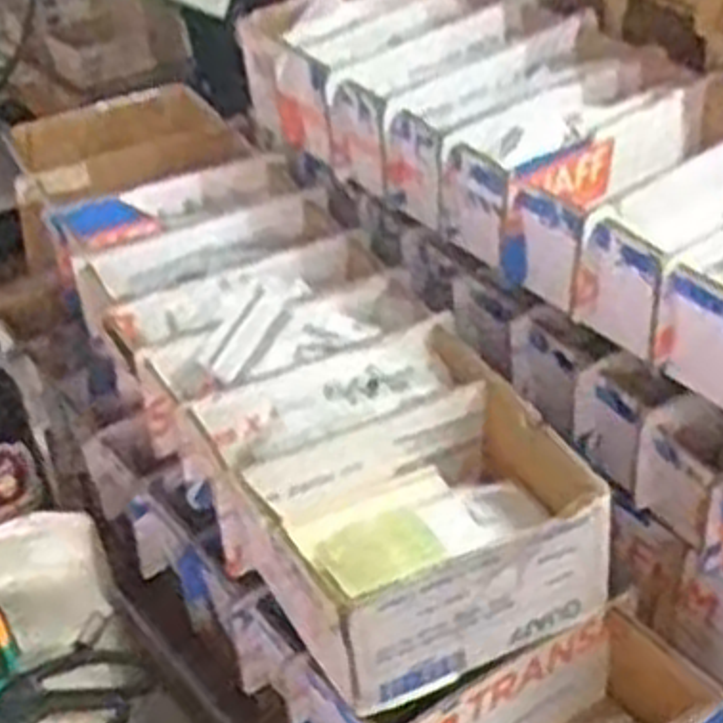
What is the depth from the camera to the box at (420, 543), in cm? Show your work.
Opposite edges: (309, 652), (580, 457)
Actual span across the view ≈ 18.0 cm
Span in pixels = √((580 - 309)² + (652 - 457)²) = 334 px
Focal length ≈ 1360 px
Distance from the camera = focal length × actual span / span in pixels = 1360 × 18.0 / 334 = 73.3 cm
